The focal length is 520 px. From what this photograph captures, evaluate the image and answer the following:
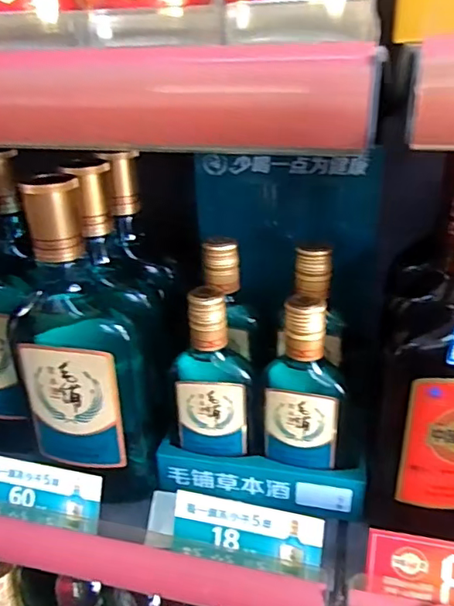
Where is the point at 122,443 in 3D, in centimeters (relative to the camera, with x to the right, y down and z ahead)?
(-7.8, 10.5, 39.1)

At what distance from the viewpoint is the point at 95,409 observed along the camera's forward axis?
378mm

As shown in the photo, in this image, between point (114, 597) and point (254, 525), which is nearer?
point (254, 525)

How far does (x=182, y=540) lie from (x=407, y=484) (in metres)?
0.163

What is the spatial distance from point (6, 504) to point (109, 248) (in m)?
0.216

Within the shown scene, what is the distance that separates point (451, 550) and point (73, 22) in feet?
1.284

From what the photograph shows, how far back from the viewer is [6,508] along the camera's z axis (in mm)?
410

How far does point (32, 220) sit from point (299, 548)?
10.98 inches

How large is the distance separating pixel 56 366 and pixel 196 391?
0.333 ft

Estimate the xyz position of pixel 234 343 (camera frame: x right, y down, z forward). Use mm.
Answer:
(6, 32, 421)

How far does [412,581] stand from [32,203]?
0.343 meters

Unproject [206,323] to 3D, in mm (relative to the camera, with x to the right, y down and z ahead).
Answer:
(-15, 14, 366)

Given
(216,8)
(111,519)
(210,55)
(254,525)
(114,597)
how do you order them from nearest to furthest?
(216,8), (254,525), (111,519), (114,597), (210,55)

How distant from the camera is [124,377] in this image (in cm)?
37.0

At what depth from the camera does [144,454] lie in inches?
15.92

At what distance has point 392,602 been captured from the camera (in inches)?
13.51

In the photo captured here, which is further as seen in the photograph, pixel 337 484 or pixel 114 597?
pixel 114 597

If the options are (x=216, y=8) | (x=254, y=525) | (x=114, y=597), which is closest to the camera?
(x=216, y=8)

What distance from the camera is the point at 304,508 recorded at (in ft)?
1.315

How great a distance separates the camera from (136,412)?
38.8cm

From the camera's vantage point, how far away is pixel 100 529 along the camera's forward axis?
1.284ft

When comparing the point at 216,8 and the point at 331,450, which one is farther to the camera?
the point at 331,450

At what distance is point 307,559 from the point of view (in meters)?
0.353
